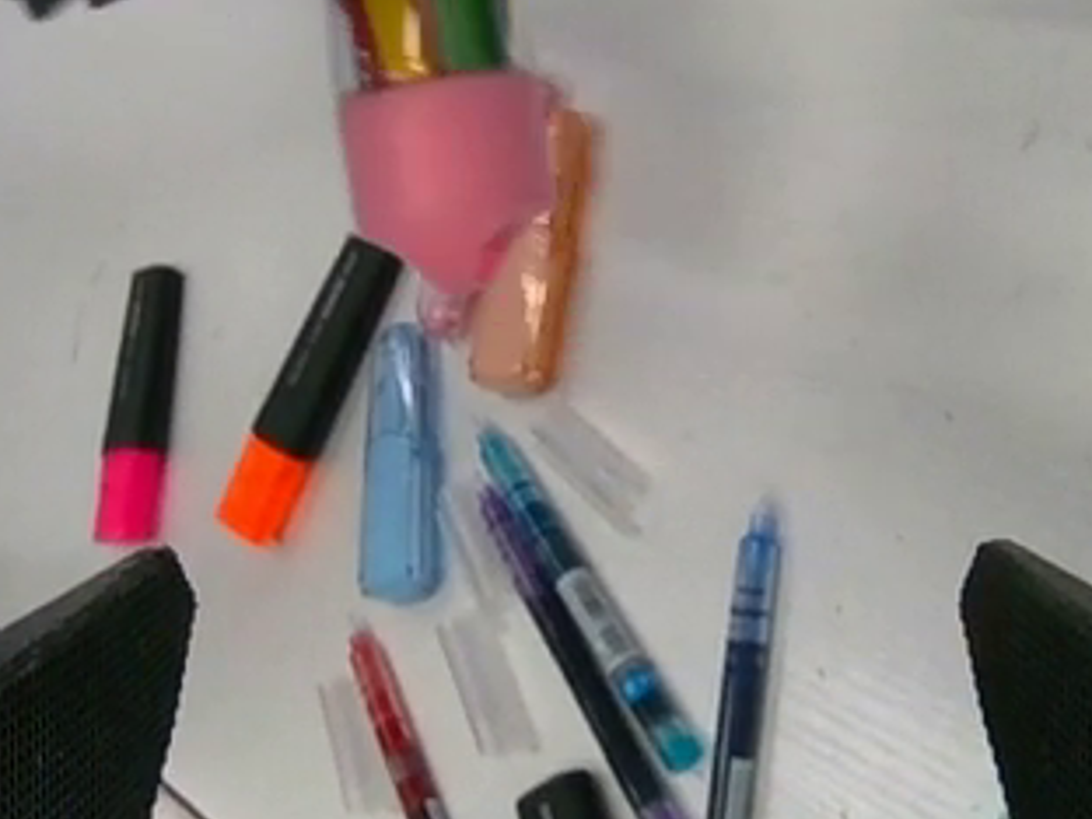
For a two-finger grasp, how wide is the pink cap at pixel (x=449, y=148)?
0.04 meters
What distance separates the pale blue highlighter at pixel (x=404, y=463) from the camera?
(1) 0.41 meters (2) 1.85 meters (3) 0.87 meters
1
For this image, determine the depth of the pink cap at pixel (x=449, y=148).
(1) 0.26 meters (2) 0.12 meters
1
